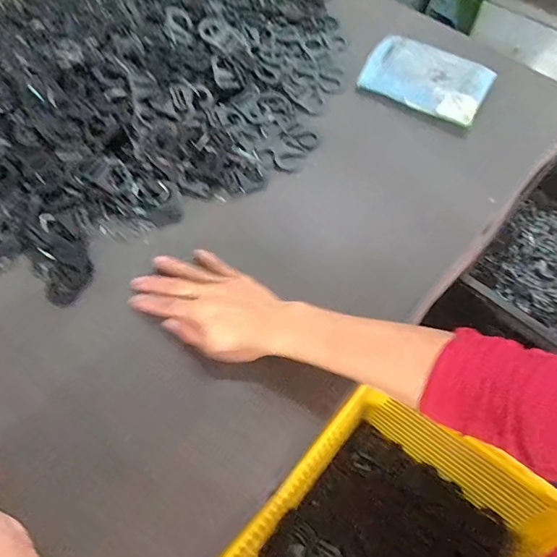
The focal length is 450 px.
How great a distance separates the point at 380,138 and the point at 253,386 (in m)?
0.364

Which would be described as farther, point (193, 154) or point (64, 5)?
point (64, 5)

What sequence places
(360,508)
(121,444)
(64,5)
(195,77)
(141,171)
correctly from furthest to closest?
(64,5) > (195,77) > (141,171) > (360,508) > (121,444)

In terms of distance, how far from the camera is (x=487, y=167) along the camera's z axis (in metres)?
0.564

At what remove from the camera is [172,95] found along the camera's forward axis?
55.1 cm

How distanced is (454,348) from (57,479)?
33.9cm

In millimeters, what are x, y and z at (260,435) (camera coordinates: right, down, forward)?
(-16, 140, 402)

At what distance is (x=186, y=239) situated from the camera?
512mm

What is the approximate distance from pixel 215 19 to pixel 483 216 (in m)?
0.452

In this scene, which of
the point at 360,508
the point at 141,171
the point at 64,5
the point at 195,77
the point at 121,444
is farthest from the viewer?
the point at 64,5

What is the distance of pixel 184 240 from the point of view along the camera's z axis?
510 millimetres

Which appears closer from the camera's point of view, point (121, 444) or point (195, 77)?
point (121, 444)

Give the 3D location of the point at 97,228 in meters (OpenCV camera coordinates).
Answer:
(-0.200, -0.055, 0.497)

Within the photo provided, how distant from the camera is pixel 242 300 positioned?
1.359 feet

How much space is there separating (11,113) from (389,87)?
0.481 m

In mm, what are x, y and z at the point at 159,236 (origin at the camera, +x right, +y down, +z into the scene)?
(-133, -47, 504)

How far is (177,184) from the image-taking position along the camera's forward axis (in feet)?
1.718

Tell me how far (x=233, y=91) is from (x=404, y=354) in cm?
41.1

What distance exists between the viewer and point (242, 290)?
426mm

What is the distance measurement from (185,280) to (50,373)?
15.2cm

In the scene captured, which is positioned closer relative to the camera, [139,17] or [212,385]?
[212,385]

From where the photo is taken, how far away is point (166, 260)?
18.37 inches

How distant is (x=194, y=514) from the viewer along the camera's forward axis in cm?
36.3
